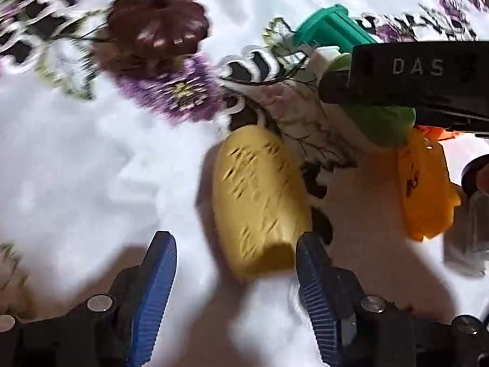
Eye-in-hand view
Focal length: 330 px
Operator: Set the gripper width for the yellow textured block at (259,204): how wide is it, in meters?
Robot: Close to 0.044 meters.
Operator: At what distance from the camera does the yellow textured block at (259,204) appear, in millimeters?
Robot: Its depth is about 142 millimeters.
